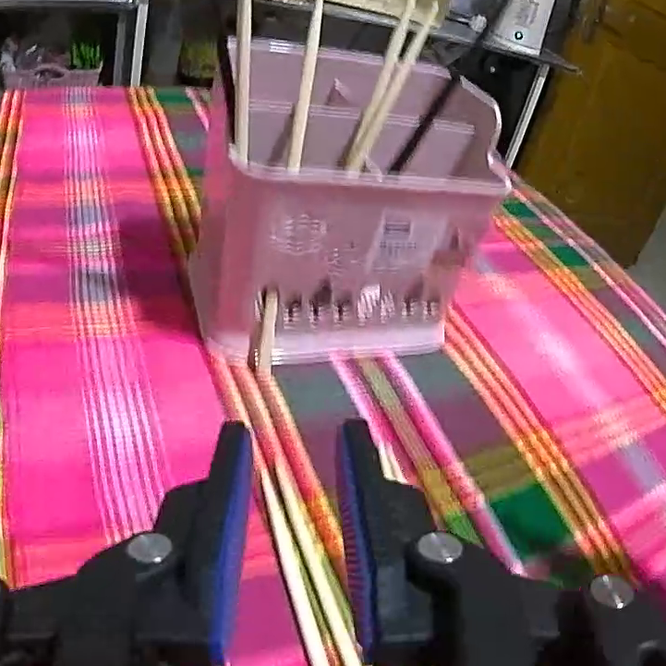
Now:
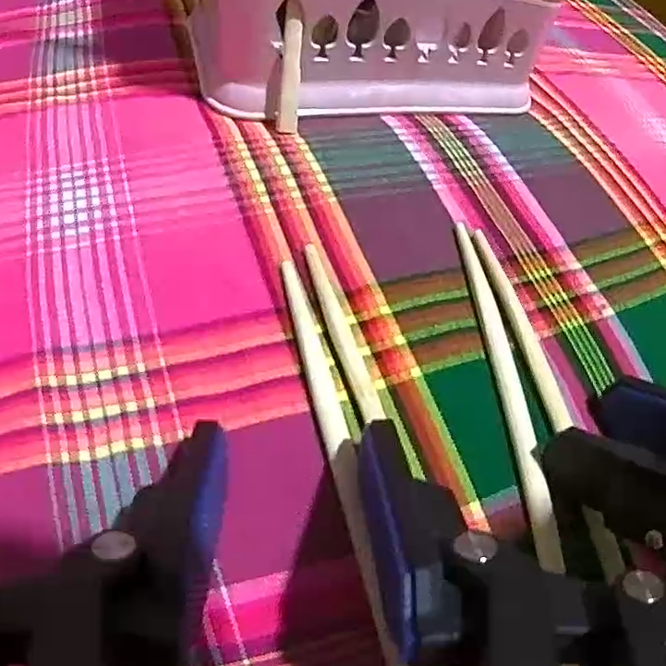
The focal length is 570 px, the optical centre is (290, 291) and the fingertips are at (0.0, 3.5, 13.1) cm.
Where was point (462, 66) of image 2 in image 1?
[392, 319]
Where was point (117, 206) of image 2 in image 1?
[150, 426]
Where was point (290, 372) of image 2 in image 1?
[267, 543]
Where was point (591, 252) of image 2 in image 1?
[474, 461]
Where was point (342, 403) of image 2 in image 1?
[298, 566]
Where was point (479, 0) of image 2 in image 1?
[406, 276]
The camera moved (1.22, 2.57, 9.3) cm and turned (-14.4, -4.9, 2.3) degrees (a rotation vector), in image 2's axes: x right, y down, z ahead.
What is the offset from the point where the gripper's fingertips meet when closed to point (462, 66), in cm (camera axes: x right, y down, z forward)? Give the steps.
Same point in image 1: (392, 319)
Lens distortion: too large to triangulate
Depth ≈ 20.8 cm
Right of the camera ≈ 6.9 cm
Down from the camera ≈ -9.0 cm
Offset = (right, down, depth) − fingertips = (6.9, -9.0, 20.8) − (0.0, 3.5, 13.1) = (6.9, -12.5, 7.7) cm
Between the fingers? no
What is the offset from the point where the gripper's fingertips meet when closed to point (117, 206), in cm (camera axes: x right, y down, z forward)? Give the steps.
Same point in image 1: (150, 426)
Lens distortion: small
Corrected for the turn = (150, 426) rotated by (14.4, 4.9, -2.3) degrees = (207, 284)
Disparity in x = 207 − 117 = 90 px
Pixels from centre = 207 − 290 = -83 px
Depth = (focal length × move right − pixels from centre × move ahead) ÷ disparity = (570 × 1.22 − (-83) × 9.3) ÷ 90 = (695.4 − (-771.9)) ÷ 90 = 1467.3 ÷ 90 = 16.3 cm
Right of the camera ≈ -5.1 cm
Down from the camera ≈ -2.5 cm
Offset = (right, down, depth) − fingertips = (-5.1, -2.5, 16.3) − (0.0, 3.5, 13.1) = (-5.1, -6.0, 3.2) cm
Between the fingers? no
